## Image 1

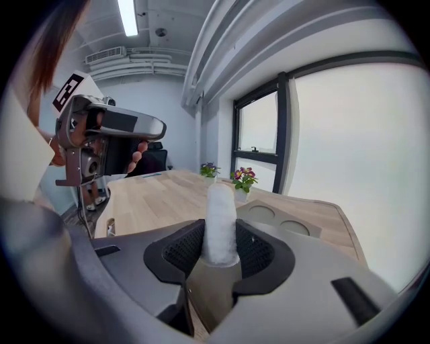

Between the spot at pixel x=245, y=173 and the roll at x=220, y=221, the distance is 34.3 centimeters.
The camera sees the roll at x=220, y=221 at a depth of 9.9 centimeters.
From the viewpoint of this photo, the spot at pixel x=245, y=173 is 41.9 centimeters away.
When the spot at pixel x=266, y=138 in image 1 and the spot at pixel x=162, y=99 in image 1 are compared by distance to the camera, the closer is the spot at pixel x=266, y=138 in image 1.
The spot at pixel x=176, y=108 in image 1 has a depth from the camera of 201.5 centimeters.
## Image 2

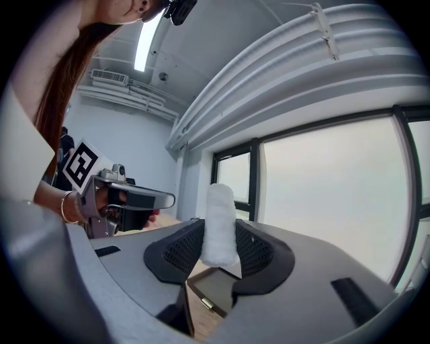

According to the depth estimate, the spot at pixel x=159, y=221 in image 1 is 28.7 centimeters from the camera.
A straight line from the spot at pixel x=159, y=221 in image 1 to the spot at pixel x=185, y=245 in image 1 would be 29.2 centimeters long.
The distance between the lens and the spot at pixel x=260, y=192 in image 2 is 113.7 centimeters.
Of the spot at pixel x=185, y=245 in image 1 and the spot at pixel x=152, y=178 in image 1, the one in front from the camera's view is the spot at pixel x=185, y=245 in image 1.
